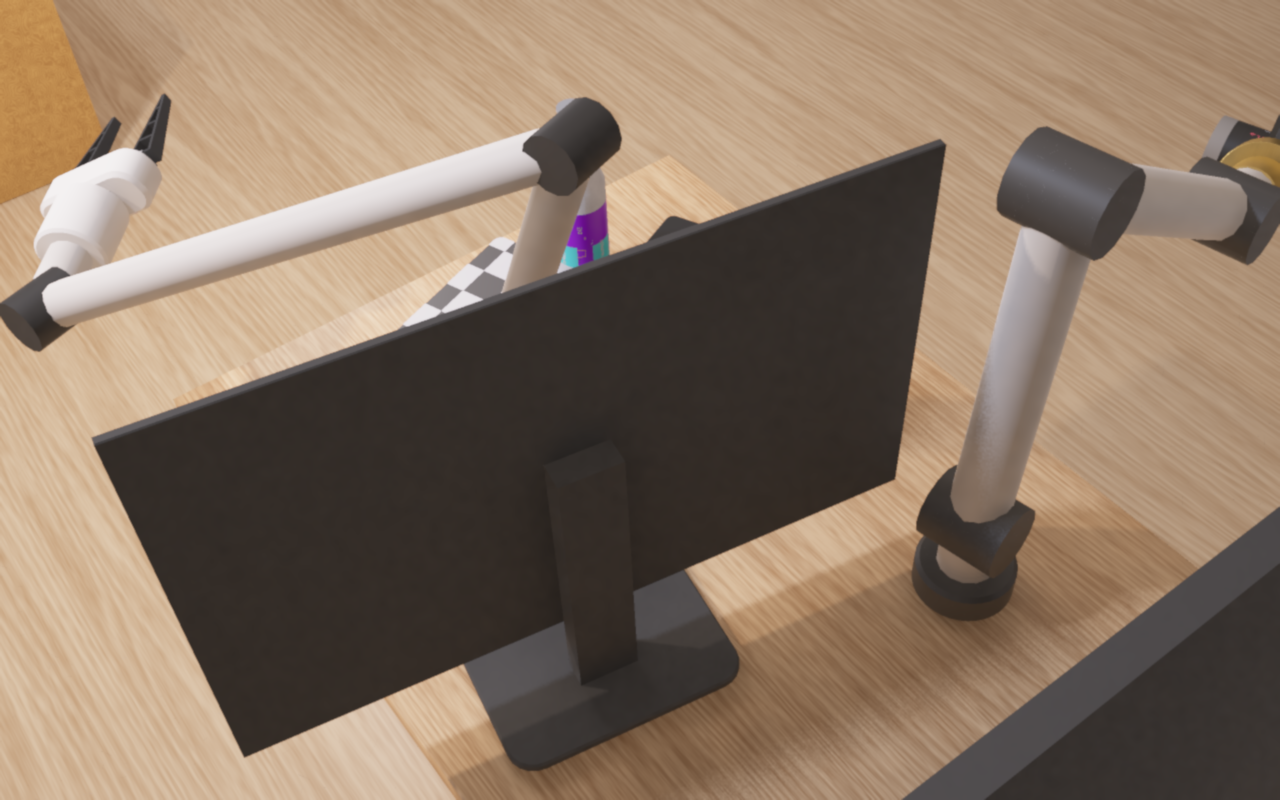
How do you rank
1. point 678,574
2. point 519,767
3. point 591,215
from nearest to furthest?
point 519,767
point 678,574
point 591,215

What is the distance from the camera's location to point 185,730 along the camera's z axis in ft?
6.575

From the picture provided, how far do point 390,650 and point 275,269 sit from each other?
168.6 cm

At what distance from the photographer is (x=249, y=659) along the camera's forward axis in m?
1.046

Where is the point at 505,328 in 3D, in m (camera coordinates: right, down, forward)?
(-0.089, -0.047, 0.939)

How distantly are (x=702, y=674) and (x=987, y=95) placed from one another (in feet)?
6.738

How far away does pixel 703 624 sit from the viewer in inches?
50.02

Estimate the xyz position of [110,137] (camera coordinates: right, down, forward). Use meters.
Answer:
(-0.569, -0.282, 1.522)

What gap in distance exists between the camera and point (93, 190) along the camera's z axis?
54.84 inches

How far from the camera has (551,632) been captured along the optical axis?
1.270 m

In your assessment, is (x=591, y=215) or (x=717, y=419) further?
(x=591, y=215)

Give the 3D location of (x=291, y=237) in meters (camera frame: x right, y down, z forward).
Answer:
(-0.299, -0.140, 1.218)

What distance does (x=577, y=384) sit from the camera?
3.311 ft

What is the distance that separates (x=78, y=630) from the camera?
2.126m

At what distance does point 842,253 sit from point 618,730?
0.451 meters

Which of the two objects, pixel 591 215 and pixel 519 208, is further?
pixel 519 208

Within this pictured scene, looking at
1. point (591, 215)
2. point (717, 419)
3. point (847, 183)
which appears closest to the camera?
point (847, 183)

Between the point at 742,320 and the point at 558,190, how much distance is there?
20.4 centimetres

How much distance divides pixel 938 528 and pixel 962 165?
1.730 meters

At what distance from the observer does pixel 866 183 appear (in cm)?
100.7

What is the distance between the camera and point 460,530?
1.058 metres

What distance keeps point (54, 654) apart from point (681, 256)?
1516 millimetres

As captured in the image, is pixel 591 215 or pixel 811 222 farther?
pixel 591 215
